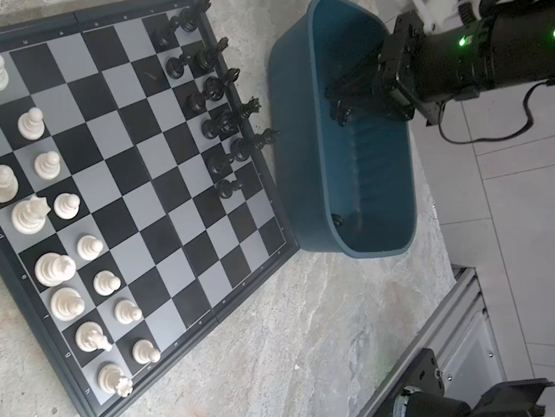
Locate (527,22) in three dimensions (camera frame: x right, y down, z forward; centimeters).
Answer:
(17.9, -13.0, 35.4)

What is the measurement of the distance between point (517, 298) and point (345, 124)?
44.8 centimetres

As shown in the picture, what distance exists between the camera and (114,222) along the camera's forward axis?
236 millimetres

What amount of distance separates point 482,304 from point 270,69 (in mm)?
574

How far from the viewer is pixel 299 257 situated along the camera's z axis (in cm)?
41.4

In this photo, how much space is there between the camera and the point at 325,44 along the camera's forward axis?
474mm

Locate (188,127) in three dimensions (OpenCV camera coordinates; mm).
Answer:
(-78, -65, 302)

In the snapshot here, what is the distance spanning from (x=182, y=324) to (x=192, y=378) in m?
0.056

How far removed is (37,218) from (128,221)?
7.8 centimetres

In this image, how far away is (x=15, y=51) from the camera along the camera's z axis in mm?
203

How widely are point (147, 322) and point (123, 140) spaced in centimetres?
13.0

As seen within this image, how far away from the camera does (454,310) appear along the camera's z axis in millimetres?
658

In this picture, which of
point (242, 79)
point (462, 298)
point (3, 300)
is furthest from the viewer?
point (462, 298)

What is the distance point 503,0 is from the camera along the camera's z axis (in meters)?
0.375

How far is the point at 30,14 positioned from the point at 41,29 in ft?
0.105

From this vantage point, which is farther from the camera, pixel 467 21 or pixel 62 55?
pixel 467 21

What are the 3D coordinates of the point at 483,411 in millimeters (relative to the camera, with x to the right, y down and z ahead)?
(206, 201, 433)

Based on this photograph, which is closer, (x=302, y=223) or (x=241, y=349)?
(x=241, y=349)

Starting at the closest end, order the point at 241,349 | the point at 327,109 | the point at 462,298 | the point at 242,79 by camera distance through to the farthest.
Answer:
the point at 241,349, the point at 242,79, the point at 327,109, the point at 462,298

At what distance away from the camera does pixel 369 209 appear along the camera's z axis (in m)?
0.494

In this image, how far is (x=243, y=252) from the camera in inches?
12.85

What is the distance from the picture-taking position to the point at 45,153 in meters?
0.201

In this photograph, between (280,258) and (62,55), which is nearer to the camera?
(62,55)
